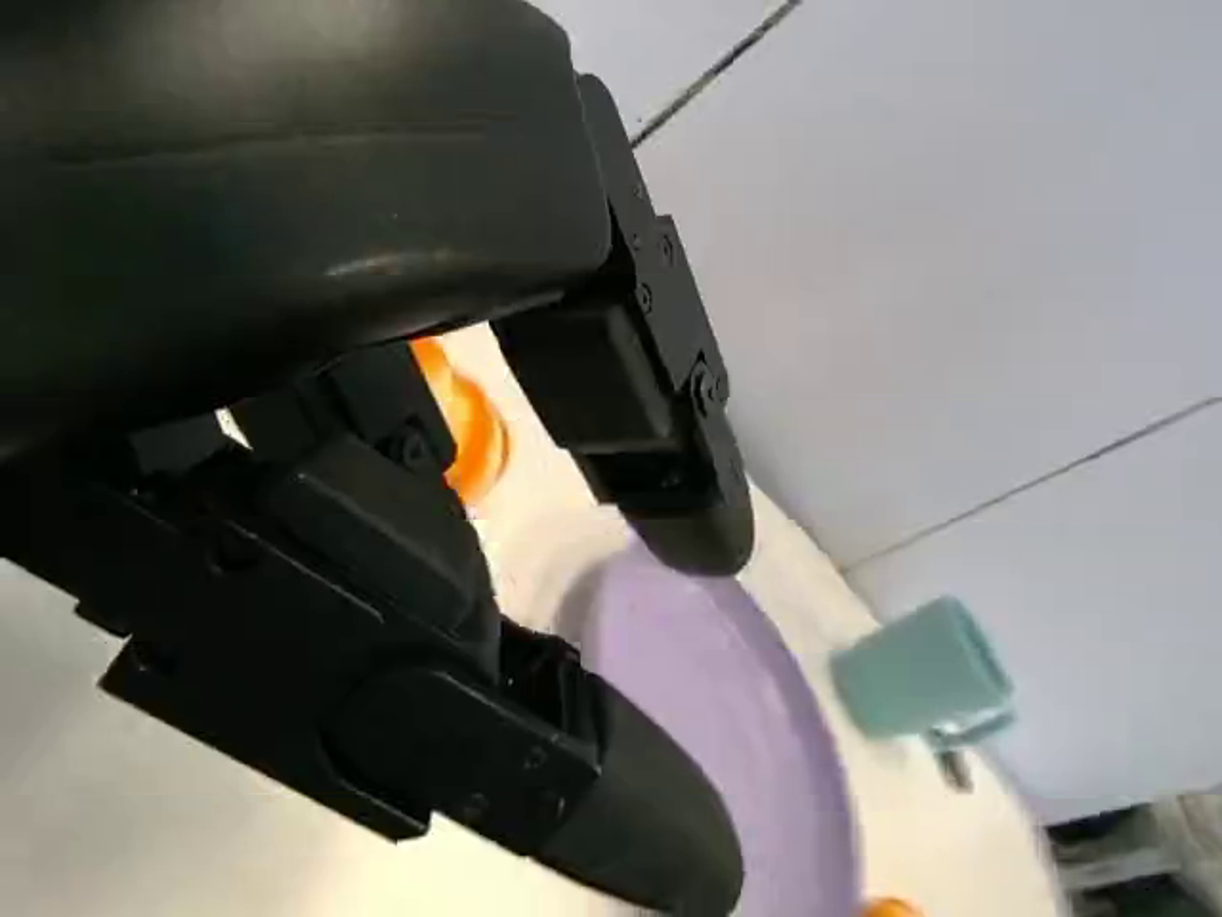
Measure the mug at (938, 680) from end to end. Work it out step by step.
Actual size ≈ 11.2 cm
Edges: (858, 725), (991, 651)
Size in pixels = √((991 - 858)² + (725 - 651)²) = 152 px
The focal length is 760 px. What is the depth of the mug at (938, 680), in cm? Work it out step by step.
Depth = focal length × actual size / size in pixels = 760 × 11.2 / 152 = 56.0 cm
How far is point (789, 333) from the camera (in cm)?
60.6
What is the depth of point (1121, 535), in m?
0.61
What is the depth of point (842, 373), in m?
0.61
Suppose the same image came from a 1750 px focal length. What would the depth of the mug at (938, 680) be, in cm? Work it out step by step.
Depth = focal length × actual size / size in pixels = 1750 × 11.2 / 152 = 128.9 cm
